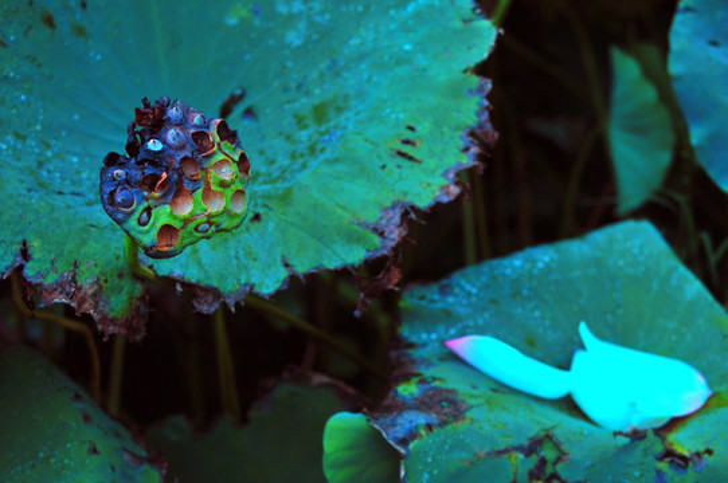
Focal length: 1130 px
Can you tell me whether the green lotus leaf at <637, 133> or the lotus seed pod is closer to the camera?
lotus seed pod
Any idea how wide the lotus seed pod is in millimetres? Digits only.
88
